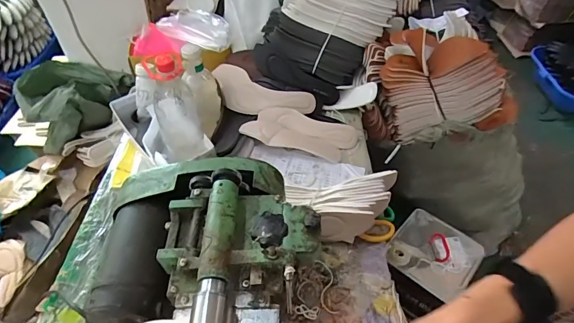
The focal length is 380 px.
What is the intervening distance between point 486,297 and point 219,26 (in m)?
0.935

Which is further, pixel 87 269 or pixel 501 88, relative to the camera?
pixel 501 88

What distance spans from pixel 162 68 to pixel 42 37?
73.75 inches

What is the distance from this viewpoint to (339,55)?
962mm

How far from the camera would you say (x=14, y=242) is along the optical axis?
1106 mm

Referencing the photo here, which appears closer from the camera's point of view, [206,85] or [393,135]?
[206,85]

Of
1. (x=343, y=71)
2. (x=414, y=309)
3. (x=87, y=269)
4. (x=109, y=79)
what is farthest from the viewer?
(x=109, y=79)

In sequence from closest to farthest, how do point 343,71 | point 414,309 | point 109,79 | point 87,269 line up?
point 87,269
point 343,71
point 414,309
point 109,79

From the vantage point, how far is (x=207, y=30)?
1.024m

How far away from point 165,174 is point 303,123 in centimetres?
42.5

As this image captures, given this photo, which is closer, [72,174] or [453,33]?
[453,33]

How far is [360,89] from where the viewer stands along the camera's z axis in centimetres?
97.5

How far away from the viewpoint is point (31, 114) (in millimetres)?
1124

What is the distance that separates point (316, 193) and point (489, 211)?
34.47 inches

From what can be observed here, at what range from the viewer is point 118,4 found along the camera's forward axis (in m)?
1.089

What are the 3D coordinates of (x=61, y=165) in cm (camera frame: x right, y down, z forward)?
(-77.8, 1.4, 134.8)

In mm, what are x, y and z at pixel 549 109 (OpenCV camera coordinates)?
(1361, -270, 1933)

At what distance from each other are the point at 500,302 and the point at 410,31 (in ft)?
2.214

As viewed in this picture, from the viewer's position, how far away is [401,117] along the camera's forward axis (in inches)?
38.56

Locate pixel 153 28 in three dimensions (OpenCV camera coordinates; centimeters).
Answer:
(-36.6, -36.5, 105.7)

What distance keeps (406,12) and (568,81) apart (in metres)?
1.245

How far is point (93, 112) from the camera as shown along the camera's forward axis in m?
1.229

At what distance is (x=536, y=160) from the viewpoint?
1.898 metres
